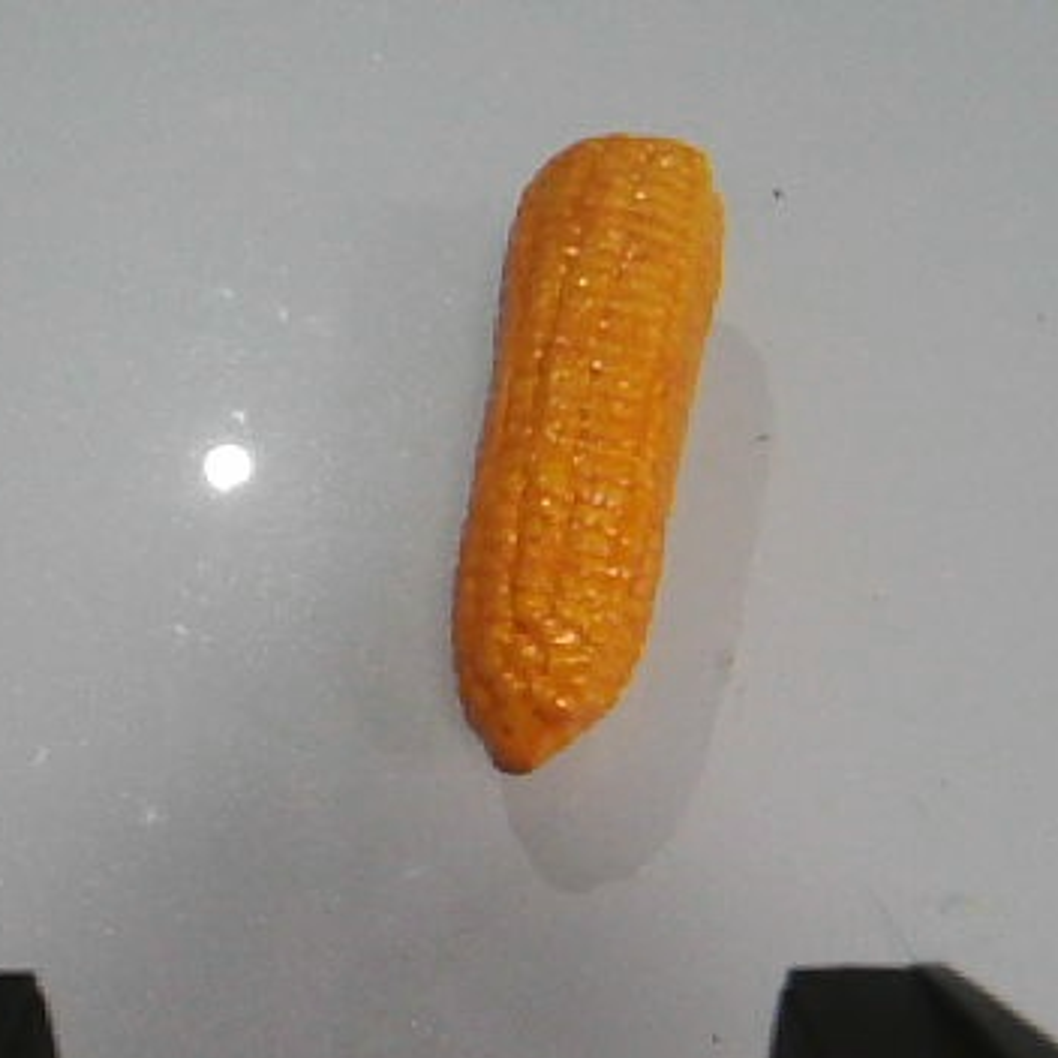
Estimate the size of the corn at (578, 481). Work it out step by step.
Physical span ≈ 13.0 cm
Edges: (533, 769), (633, 136)
Apparent span = √((633 - 533)² + (769 - 136)²) = 641 px
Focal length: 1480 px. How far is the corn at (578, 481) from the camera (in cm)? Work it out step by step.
Distance = focal length · physical span / apparent span = 1480 · 13.0 / 641 = 30.0 cm
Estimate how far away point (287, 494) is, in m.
0.329
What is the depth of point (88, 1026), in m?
0.289
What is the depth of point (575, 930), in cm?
28.5
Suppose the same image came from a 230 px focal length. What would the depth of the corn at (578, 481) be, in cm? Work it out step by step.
Distance = focal length · physical span / apparent span = 230 · 13.0 / 641 = 4.7 cm
